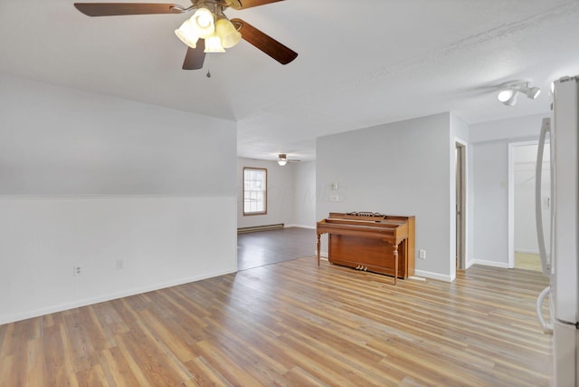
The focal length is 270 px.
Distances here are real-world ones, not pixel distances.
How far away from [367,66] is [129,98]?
2.71 m

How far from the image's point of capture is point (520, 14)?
172cm

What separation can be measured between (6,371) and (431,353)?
120 inches

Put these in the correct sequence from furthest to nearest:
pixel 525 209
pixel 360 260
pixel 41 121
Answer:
pixel 525 209, pixel 360 260, pixel 41 121

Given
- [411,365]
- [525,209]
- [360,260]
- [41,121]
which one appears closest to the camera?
[411,365]

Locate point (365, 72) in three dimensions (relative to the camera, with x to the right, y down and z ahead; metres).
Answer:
(0.71, -1.14, 2.59)

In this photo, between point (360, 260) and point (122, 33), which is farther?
point (360, 260)

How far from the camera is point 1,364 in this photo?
1982 mm

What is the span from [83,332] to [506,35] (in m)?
4.14

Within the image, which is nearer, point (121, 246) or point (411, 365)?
point (411, 365)

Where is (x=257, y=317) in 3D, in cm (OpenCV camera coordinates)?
(-32, 122, 270)

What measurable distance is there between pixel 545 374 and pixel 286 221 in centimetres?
809

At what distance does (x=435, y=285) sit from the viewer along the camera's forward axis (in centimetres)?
361

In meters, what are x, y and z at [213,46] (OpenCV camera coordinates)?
(-0.45, -0.86, 1.61)

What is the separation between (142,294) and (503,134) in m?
5.58

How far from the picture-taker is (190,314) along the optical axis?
2.79m

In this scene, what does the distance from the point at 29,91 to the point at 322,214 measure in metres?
4.30

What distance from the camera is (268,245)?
6.41 m

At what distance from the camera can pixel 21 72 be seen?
2.57 metres

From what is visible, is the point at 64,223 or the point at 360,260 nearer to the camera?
the point at 64,223

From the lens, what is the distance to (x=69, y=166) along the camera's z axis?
295 cm

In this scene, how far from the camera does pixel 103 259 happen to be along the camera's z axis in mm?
3133

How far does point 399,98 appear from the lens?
10.7 feet
